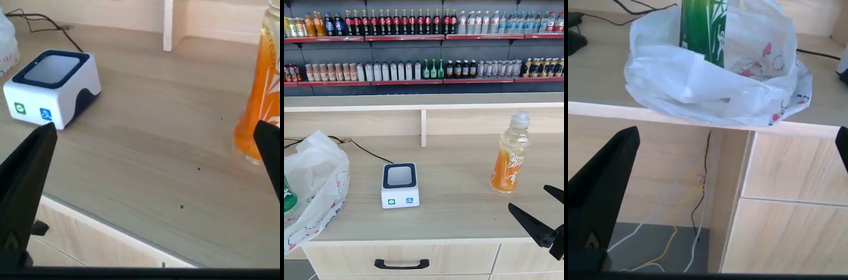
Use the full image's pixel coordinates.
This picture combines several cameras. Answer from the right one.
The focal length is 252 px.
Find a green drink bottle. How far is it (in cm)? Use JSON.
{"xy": [704, 28], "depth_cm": 31.7}
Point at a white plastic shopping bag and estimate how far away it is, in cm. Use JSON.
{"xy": [714, 74], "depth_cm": 20.1}
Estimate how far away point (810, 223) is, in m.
0.460
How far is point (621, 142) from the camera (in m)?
0.111
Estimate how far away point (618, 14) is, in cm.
63.9
